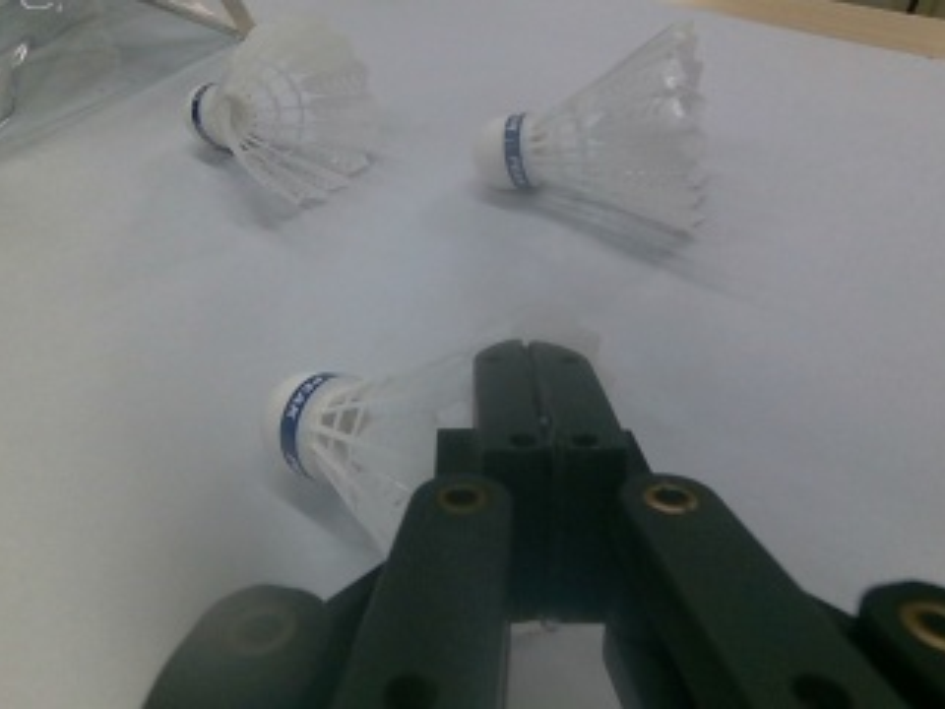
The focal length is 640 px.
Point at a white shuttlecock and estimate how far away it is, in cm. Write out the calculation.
Pixel: (311, 113)
Edges: (245, 165), (353, 51)
Span in pixels = √((353 - 245)² + (165 - 51)²) = 157 px
True span ≈ 6.0 cm
Depth = focal length × true span / span in pixels = 640 × 6.0 / 157 = 24.5 cm
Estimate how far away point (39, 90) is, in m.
0.33
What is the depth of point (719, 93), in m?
0.28
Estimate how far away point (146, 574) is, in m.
0.15
